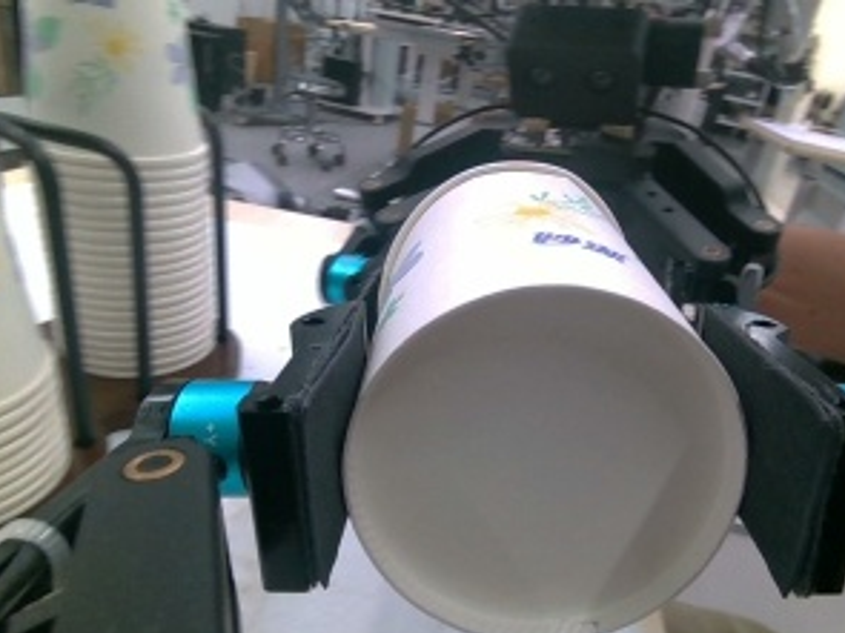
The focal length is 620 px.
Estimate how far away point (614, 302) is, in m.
0.078
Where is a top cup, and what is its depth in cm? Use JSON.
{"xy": [107, 47], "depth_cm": 23.7}
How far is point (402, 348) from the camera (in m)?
0.080
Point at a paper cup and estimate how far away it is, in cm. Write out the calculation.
Location: (545, 445)
Edge pixels: (358, 535), (674, 307)
Span in pixels = √((674 - 358)² + (535 - 307)²) = 390 px
Actual span ≈ 5.2 cm
Depth = focal length · actual span / span in pixels = 620 · 5.2 / 390 = 8.3 cm
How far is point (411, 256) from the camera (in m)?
0.113
